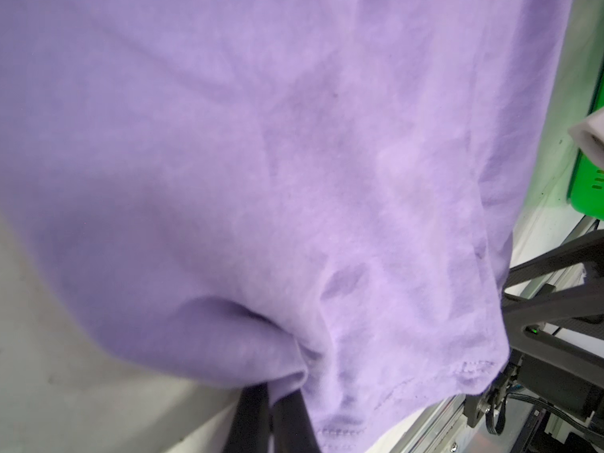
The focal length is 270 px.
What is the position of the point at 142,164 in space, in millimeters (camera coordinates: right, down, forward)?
(-33, -12, 52)

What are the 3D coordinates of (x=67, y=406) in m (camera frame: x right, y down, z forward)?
(-0.057, 0.041, 0.059)

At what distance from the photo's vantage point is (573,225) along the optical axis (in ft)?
1.225

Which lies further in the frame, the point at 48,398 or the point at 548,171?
the point at 548,171

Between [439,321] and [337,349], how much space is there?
0.192 ft

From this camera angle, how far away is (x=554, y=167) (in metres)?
0.252

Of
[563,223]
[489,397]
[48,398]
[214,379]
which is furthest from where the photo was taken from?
[563,223]

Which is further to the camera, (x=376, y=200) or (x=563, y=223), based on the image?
(x=563, y=223)

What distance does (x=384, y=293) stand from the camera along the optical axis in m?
0.104

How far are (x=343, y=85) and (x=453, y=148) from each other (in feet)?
0.195

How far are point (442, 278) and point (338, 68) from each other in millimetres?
96

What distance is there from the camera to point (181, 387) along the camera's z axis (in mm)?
78

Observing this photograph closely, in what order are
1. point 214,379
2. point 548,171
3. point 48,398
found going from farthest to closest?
point 548,171 > point 214,379 > point 48,398

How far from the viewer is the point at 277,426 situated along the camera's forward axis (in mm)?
68

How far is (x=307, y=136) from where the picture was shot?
0.220 feet

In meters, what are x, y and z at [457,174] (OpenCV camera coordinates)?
(0.060, -0.019, 0.111)

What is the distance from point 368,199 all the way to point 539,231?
28.5 cm

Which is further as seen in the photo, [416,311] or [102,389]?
[416,311]

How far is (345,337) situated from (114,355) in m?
0.075

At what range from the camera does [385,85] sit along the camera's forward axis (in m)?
0.076

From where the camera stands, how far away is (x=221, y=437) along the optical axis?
0.308 feet

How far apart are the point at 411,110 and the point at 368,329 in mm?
74

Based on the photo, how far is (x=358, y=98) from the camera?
7.1 centimetres
